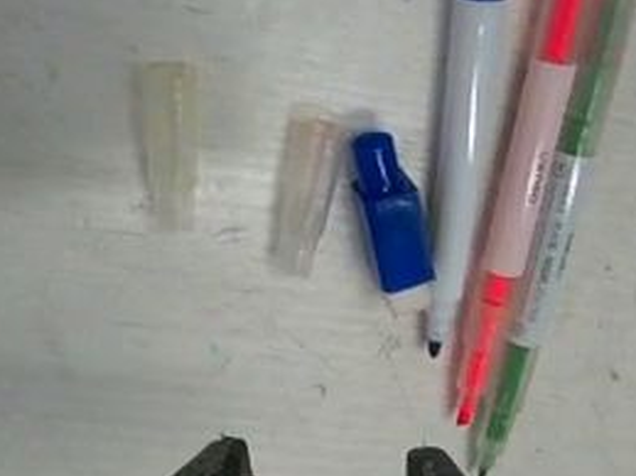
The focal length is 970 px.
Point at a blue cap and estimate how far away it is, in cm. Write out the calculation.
Location: (391, 202)
Endpoints: (371, 133), (411, 285)
Size in pixels = sqrt((411 - 371)^2 + (285 - 133)^2) = 157 px
Actual size: about 3.3 cm
Distance = focal length * actual size / size in pixels = 970 * 3.3 / 157 = 20.4 cm
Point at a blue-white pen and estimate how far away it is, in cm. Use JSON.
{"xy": [472, 72], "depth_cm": 19.0}
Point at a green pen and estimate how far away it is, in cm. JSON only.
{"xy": [593, 89], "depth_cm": 20.2}
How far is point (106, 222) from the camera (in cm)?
19.6
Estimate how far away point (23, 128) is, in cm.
18.1
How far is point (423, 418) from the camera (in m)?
0.247
